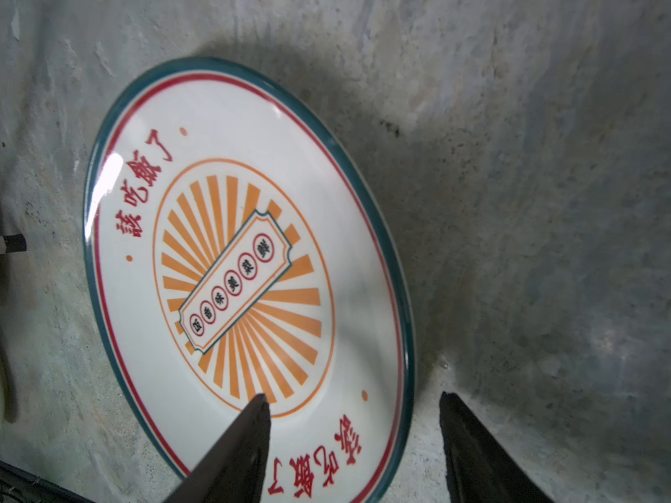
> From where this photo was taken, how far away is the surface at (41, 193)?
25.4 cm
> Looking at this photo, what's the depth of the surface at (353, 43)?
10.0 cm
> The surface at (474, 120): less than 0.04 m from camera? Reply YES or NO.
NO
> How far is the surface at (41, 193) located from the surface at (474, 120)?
33.4 cm
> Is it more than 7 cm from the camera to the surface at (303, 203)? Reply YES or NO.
YES
